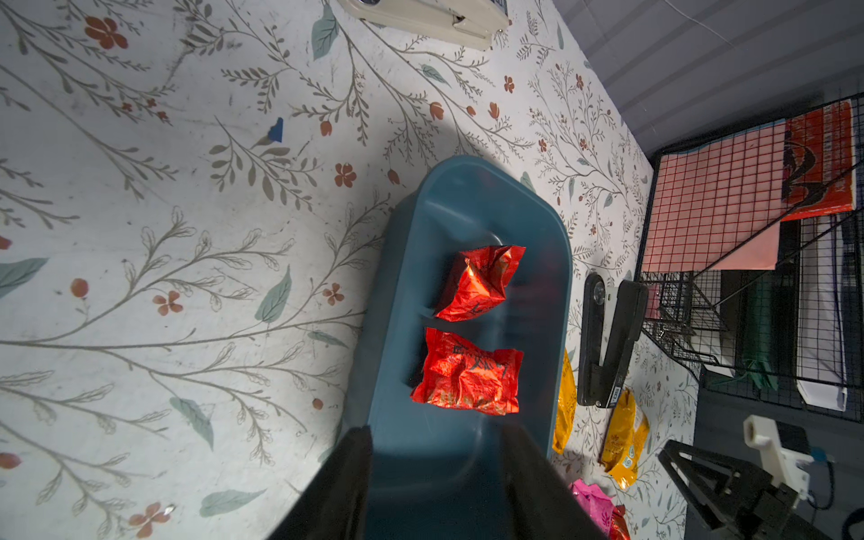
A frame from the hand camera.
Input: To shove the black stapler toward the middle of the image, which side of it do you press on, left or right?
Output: right
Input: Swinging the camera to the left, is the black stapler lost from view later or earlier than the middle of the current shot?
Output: earlier
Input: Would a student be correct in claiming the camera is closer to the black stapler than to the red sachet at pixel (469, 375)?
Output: no
